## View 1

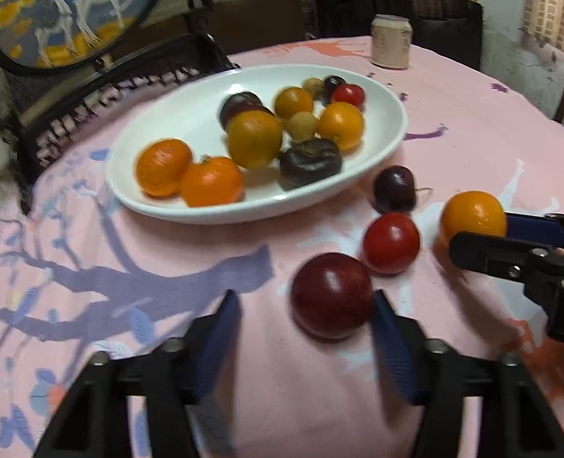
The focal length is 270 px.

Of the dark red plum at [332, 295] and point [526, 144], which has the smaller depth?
The dark red plum at [332, 295], it seems.
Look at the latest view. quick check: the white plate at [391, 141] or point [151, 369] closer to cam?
It's point [151, 369].
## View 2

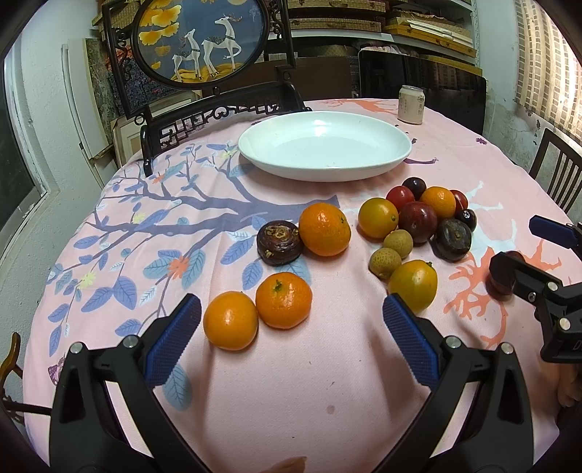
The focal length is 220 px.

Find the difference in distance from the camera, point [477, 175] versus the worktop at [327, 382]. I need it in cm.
Roughly 14.2 centimetres.
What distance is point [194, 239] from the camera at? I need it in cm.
21.5 centimetres.
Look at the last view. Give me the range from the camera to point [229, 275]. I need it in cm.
I'd say 18.0 centimetres.
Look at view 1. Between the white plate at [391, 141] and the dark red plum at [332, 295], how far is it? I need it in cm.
Roughly 11.1 centimetres in a straight line.
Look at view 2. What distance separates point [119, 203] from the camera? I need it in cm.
It's about 30.6 centimetres away.
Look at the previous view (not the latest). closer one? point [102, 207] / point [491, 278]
Point [491, 278] is closer.
